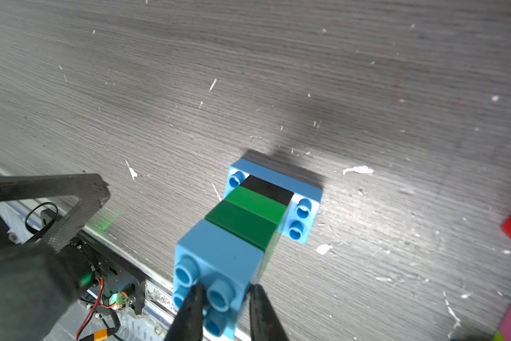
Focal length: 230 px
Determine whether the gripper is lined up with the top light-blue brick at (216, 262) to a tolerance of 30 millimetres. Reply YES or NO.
YES.
